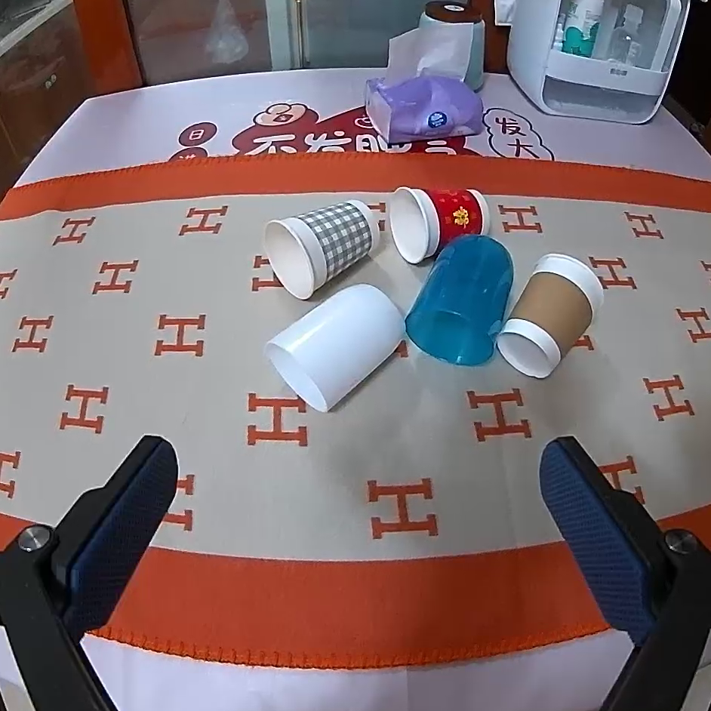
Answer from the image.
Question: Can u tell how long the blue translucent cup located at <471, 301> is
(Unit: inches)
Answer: 4.3

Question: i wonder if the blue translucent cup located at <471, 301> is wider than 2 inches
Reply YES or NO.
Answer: YES.

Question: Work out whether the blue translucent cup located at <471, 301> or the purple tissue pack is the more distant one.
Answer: purple tissue pack

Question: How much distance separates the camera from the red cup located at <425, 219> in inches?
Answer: 15.3

